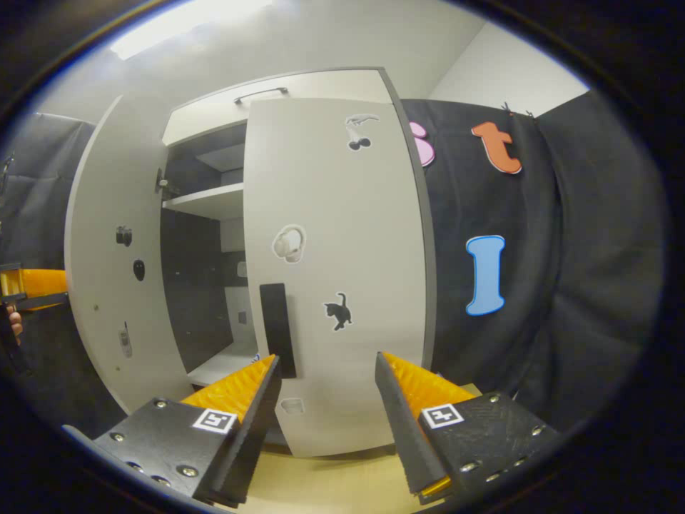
Work out how far pixel (x=178, y=379) is from the camera's viewpoint. (in inches)
~12.2 inches
Ranking pixel (x=168, y=203) and pixel (x=135, y=211) by distance from the camera, which comes out farther?
pixel (x=168, y=203)
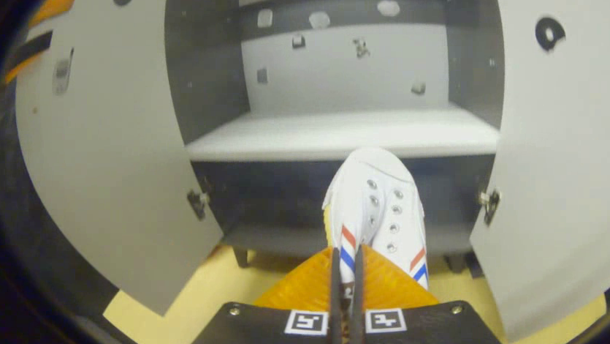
Work out how far pixel (x=475, y=80) is from the camera's viewpoint. (in inches)
~11.3 inches
Ranking pixel (x=194, y=16) and pixel (x=260, y=85) by distance from the camera, which comes out farther?
pixel (x=260, y=85)
